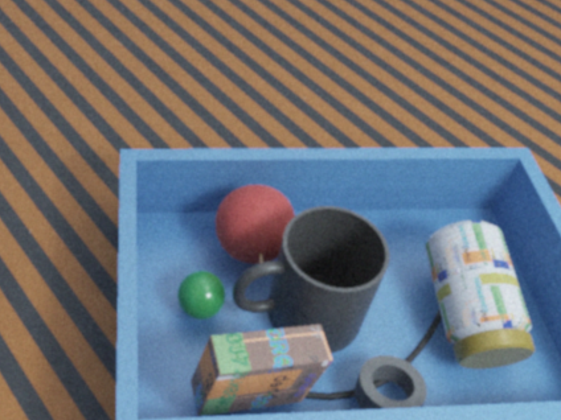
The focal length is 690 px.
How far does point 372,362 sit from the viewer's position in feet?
1.814

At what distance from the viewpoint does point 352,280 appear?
0.608 m

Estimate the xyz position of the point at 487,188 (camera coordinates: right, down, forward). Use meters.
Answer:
(0.198, -0.022, 0.691)

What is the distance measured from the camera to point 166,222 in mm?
642

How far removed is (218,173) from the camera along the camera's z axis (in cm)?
61.9

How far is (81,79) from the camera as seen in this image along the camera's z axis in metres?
0.760

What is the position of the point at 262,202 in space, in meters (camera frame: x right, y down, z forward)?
(-0.016, -0.006, 0.582)

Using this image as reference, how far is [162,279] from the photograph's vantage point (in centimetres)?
60.1

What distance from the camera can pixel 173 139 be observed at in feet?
2.360

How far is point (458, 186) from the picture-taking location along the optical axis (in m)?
0.683

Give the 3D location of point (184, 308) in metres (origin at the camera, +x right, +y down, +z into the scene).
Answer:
(-0.079, 0.080, 0.562)

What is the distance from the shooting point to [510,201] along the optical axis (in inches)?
26.85
